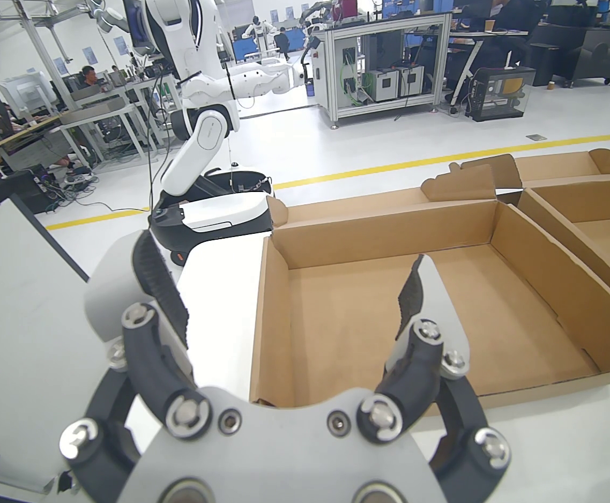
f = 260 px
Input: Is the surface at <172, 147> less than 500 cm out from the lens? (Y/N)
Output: Y
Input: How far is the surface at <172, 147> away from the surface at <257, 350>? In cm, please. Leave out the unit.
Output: 368.5
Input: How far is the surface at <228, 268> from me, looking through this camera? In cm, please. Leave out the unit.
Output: 41.2
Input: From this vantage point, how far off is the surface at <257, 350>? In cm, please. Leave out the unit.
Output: 22.0
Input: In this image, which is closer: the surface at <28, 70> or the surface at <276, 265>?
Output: surface at <276, 265>
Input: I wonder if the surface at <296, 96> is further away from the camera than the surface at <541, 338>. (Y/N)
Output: Y
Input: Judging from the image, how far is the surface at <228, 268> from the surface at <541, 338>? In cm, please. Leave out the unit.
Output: 40.0
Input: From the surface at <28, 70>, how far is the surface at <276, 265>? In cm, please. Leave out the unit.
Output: 610.0
